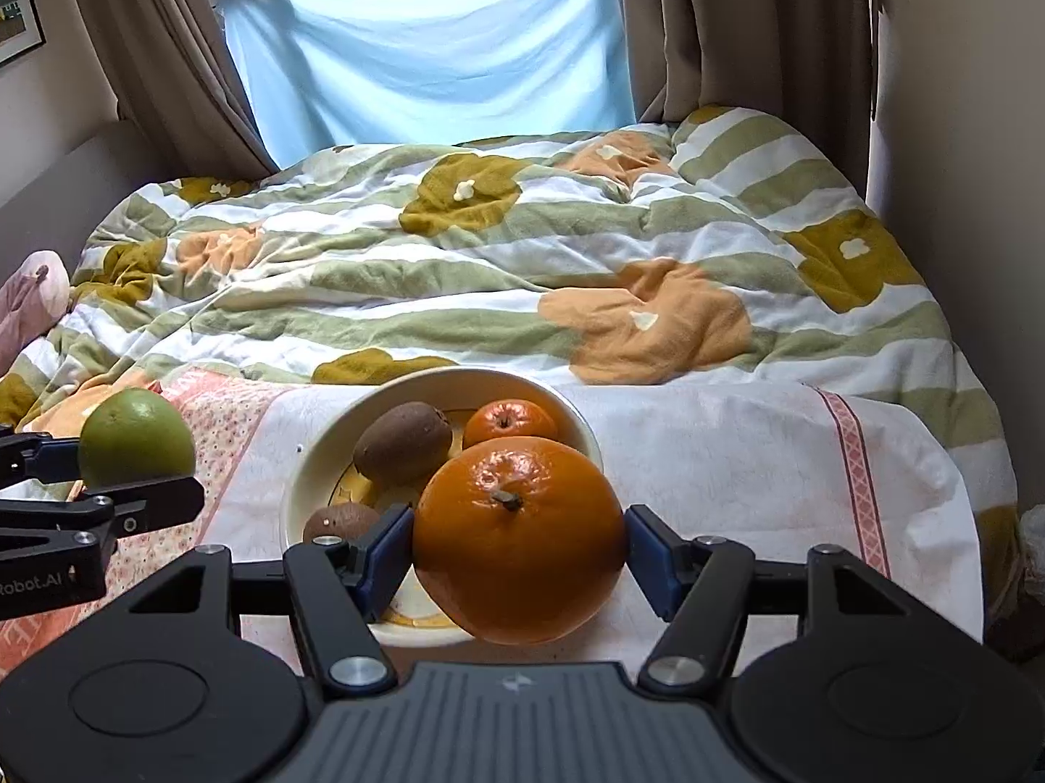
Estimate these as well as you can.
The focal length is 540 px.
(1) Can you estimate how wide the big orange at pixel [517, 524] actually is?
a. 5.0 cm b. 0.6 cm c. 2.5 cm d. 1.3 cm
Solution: a.
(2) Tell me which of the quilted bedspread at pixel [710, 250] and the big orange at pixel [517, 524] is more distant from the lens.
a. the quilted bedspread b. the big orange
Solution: a.
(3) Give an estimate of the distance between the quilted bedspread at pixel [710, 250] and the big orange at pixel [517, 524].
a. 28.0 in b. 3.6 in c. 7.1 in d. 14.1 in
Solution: a.
